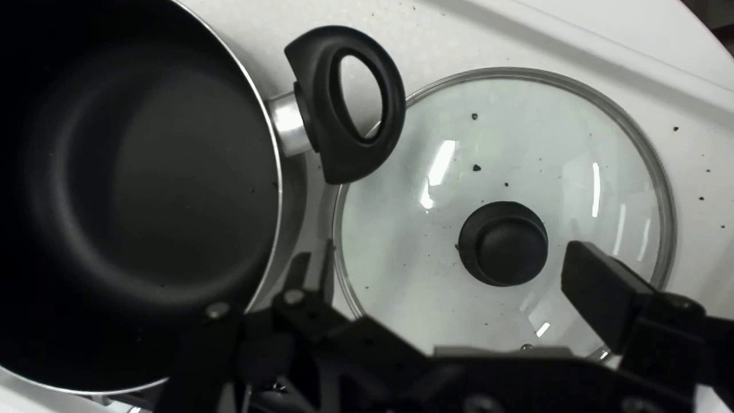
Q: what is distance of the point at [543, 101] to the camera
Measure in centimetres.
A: It's 32.1 cm away.
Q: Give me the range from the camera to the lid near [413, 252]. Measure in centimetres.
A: 34.3 cm, roughly.
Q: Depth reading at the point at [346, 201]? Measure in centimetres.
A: I'd say 34.6 cm.
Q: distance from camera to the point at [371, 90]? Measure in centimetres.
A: 33.7 cm from the camera.
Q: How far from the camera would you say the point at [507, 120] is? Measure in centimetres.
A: 32.6 cm.
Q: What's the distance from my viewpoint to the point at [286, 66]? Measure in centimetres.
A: Around 34.0 cm.
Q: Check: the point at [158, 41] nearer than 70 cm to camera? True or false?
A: True
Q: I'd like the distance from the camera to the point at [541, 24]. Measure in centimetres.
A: Roughly 31.0 cm.
